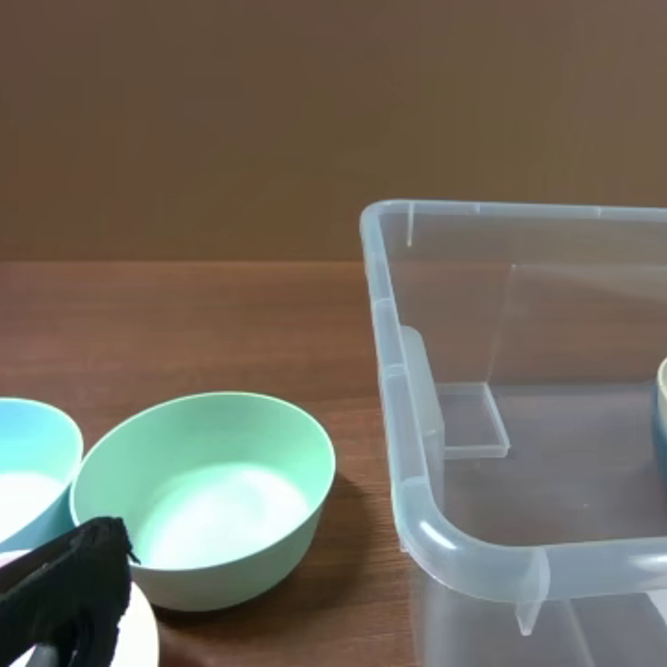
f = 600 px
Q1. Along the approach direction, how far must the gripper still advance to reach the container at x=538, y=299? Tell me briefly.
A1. Roughly 0.300 m.

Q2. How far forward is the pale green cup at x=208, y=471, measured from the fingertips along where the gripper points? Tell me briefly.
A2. Something like 0.200 m.

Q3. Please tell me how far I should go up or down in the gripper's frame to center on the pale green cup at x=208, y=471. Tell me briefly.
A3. It's 0.146 m down in the gripper's frame.

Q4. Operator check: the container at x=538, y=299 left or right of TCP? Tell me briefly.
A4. right

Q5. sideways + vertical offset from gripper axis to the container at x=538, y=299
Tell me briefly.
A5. Move 0.077 m right and 0.083 m down.

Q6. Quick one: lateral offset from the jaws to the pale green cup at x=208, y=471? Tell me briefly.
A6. 0.121 m left, roughly.

